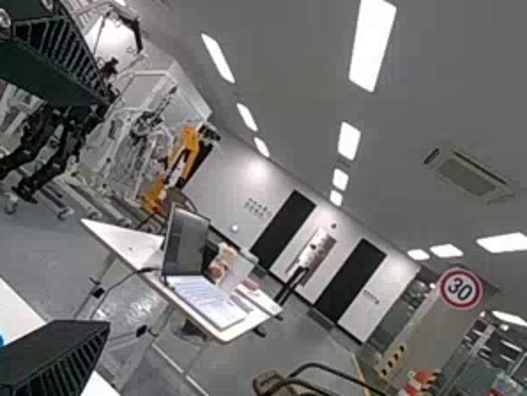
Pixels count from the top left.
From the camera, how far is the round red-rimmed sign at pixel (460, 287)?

Around 437.6 cm

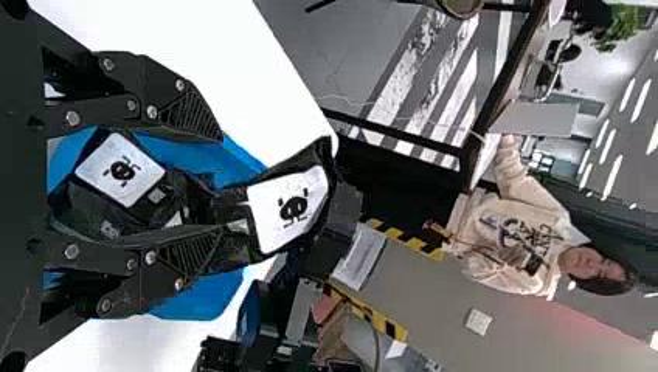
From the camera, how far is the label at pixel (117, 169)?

Around 34.9 cm

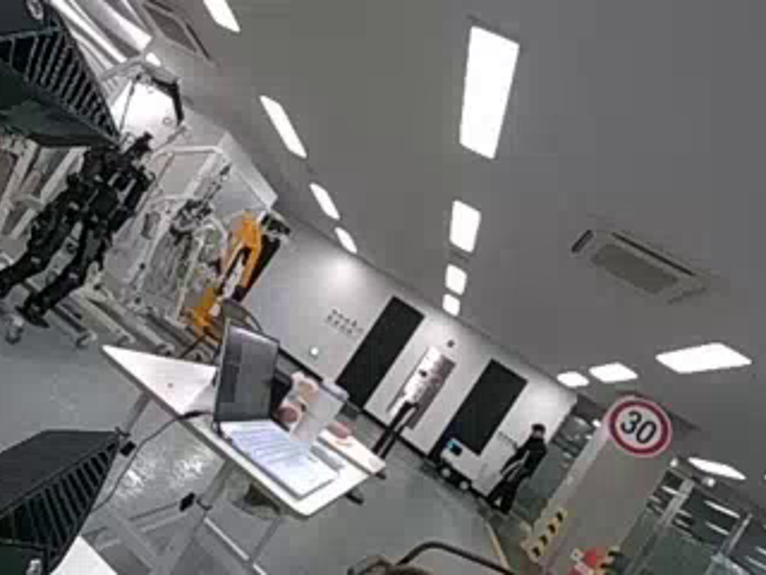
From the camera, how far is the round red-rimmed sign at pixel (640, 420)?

Around 414.7 cm

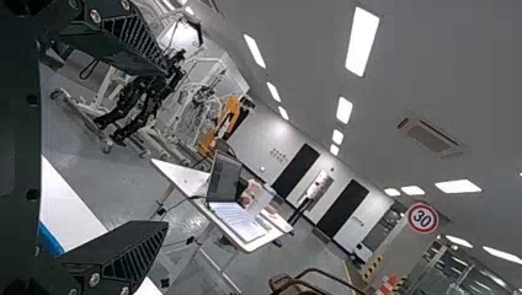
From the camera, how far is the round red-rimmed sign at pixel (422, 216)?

Around 422.6 cm

